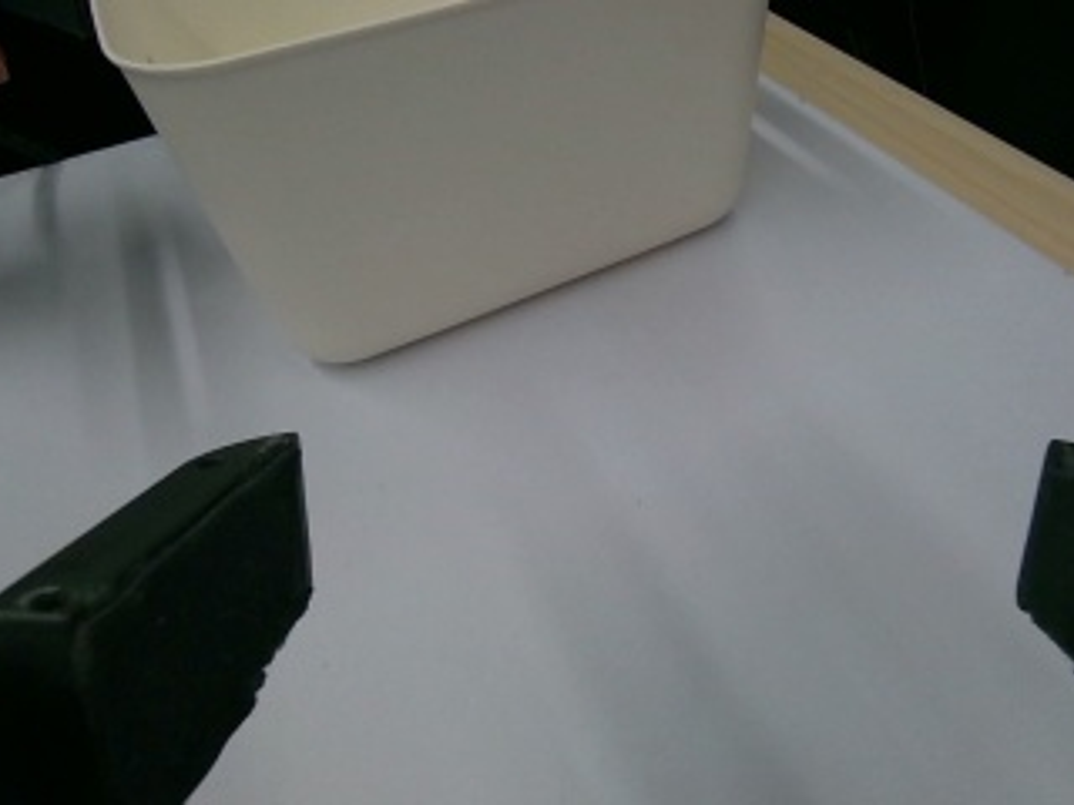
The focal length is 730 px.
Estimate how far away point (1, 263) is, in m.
0.41
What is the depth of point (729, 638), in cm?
24.3
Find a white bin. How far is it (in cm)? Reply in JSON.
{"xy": [441, 152], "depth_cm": 27.4}
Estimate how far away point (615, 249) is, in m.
0.35
